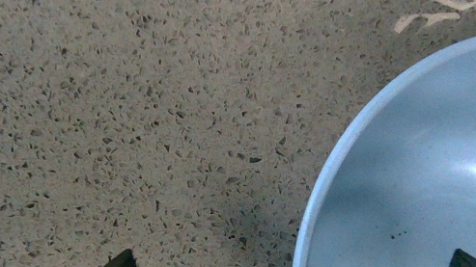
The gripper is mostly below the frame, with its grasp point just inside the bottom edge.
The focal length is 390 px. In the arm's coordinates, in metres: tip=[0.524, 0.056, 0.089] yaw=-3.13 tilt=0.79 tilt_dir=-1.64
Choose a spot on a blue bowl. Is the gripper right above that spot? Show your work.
Blue bowl: pixel (447, 166)
Where the gripper would land: (286, 263)
Offset right in the image ≈ 0.062 m
Offset up in the image ≈ 0.037 m
Image right, in the arm's axes = (cos(yaw), sin(yaw)) = (cos(-3.13), sin(-3.13)) = (-1.000, -0.012)
Image up, in the arm's axes = (-sin(yaw), cos(yaw)) = (0.012, -1.000)
Move = offset right * image right + offset up * image up = 0.062 * (-1.000, -0.012) + 0.037 * (0.012, -1.000) = (-0.062, -0.038) m
New position = tip + move = (0.524, 0.056) + (-0.062, -0.038) = (0.462, 0.018) m
Length of the move = sqrt((-0.062)^2 + (-0.038)^2) = 0.073 m
Lined up (within 0.02 m)? 0.073 >= 0.02, so no
